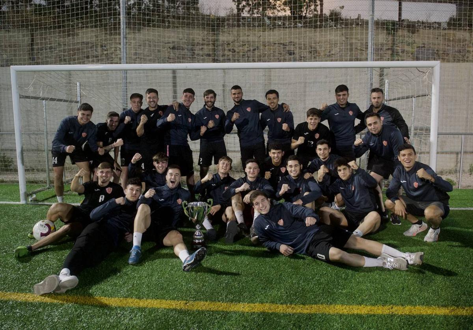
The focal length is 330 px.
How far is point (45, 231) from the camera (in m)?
3.75
